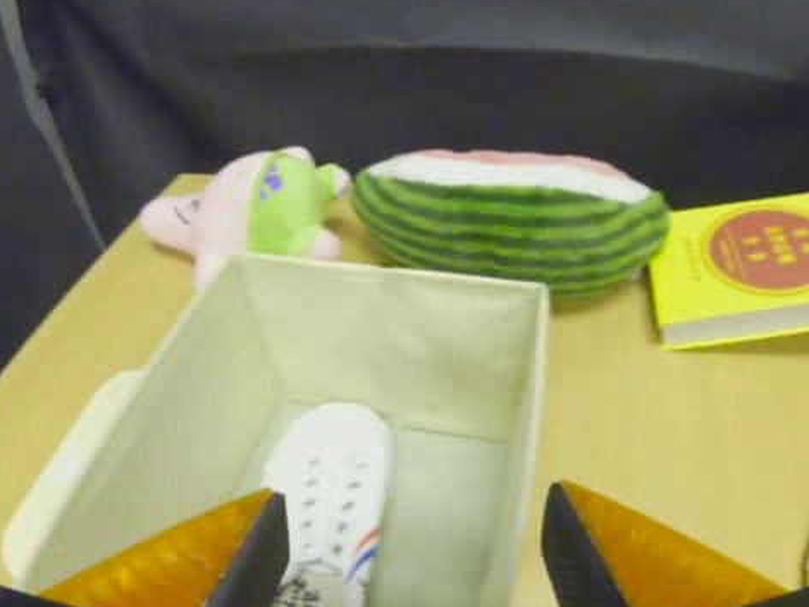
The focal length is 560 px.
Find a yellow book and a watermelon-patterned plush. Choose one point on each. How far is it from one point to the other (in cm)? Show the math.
Yellow book: pixel (784, 265), depth ≈ 43.1 cm
Watermelon-patterned plush: pixel (546, 219), depth ≈ 44.0 cm
Gap across the image ≈ 23.9 cm
Depth gap = 44.0 - 43.1 = 0.9 cm
Distance = √(gap across the image² + depth gap²) = √(23.9² + 0.9²) = 23.9 cm
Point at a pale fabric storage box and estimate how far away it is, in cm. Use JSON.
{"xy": [302, 334], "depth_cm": 34.3}
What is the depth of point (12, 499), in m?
0.327
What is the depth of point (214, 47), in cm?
69.7
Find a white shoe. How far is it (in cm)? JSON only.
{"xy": [324, 472], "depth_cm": 30.5}
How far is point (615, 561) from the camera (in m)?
0.100
